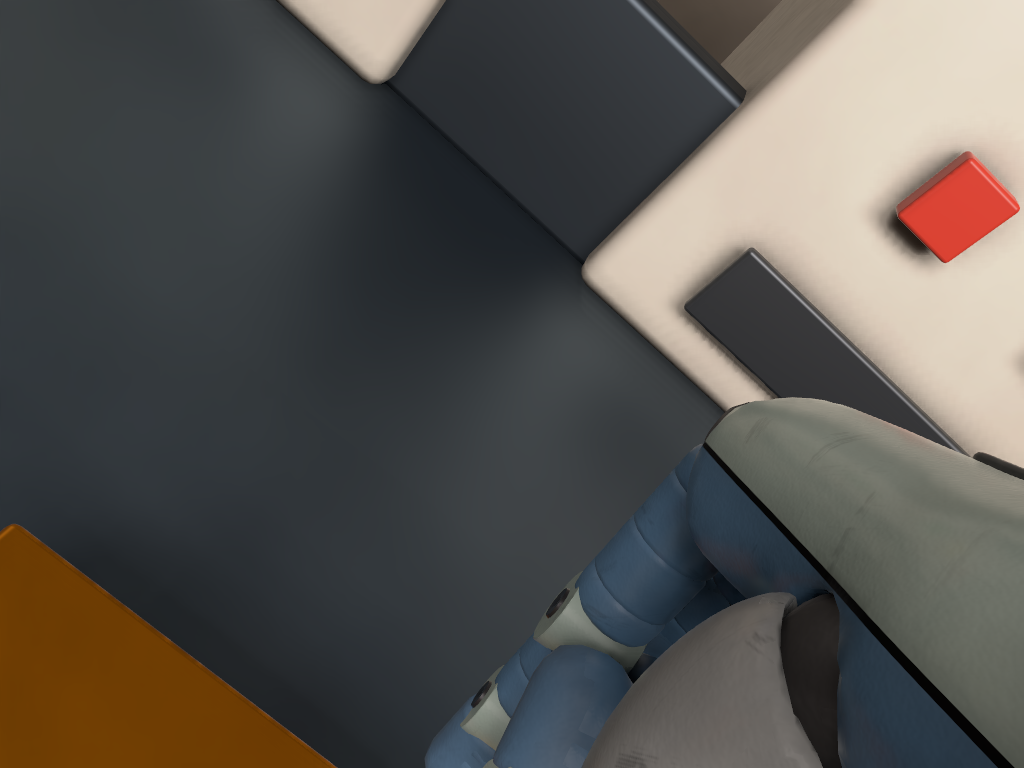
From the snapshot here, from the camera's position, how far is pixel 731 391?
1.002 meters

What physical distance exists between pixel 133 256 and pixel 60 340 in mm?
99

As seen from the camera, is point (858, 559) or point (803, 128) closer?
point (858, 559)

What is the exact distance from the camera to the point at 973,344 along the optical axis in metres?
0.890

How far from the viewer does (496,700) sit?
0.134m

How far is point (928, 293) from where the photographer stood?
0.877m

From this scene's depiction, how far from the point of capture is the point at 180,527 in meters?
0.510

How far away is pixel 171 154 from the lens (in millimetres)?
692

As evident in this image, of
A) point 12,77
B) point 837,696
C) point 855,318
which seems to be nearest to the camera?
point 837,696

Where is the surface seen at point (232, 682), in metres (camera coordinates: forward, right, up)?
(0.476, -0.155, -0.166)

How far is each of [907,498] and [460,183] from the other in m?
0.919

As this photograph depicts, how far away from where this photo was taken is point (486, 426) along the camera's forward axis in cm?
74.1

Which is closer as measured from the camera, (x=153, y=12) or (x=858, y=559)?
(x=858, y=559)

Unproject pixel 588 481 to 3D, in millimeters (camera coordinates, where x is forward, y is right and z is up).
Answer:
(787, 70, -90)

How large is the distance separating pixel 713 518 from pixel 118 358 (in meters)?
0.530

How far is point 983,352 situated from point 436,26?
673mm

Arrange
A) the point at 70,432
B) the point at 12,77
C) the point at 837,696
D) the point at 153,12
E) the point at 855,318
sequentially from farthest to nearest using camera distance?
the point at 855,318 → the point at 153,12 → the point at 12,77 → the point at 70,432 → the point at 837,696

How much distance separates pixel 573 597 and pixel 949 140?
82.2 cm

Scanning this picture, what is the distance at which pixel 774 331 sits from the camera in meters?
0.916

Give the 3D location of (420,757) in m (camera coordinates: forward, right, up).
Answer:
(0.521, -0.056, -0.227)

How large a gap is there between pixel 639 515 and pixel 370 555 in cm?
48.4

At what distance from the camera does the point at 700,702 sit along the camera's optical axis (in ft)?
0.242

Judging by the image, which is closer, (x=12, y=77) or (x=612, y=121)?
(x=12, y=77)
